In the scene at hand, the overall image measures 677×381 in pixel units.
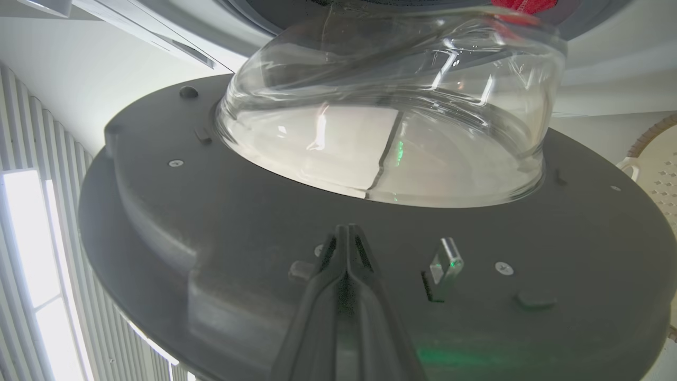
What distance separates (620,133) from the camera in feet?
1.597
